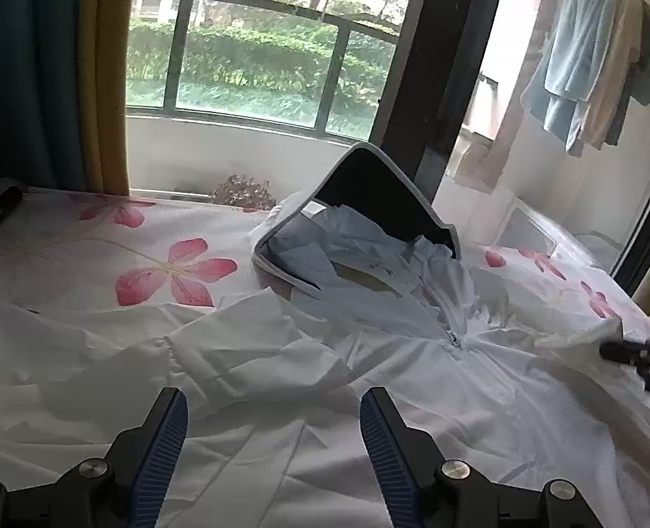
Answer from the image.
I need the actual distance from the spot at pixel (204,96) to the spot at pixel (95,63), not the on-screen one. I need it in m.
1.57
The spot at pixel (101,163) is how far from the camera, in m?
0.32
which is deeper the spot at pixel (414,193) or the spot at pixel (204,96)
spot at pixel (204,96)
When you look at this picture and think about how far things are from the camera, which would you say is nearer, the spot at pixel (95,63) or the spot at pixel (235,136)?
spot at pixel (95,63)
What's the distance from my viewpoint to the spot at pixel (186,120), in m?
1.57
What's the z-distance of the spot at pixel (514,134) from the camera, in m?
1.98
